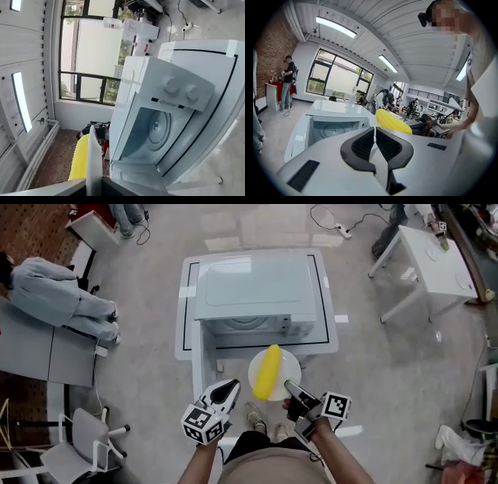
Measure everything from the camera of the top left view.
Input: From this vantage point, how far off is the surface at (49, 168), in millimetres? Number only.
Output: 1891
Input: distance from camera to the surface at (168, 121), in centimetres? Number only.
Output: 44.9
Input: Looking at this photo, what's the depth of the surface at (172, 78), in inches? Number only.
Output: 10.9
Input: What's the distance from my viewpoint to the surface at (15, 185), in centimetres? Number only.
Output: 104.0
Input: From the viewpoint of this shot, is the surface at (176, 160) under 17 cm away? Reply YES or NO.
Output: NO
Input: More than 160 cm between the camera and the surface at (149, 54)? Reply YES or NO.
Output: YES
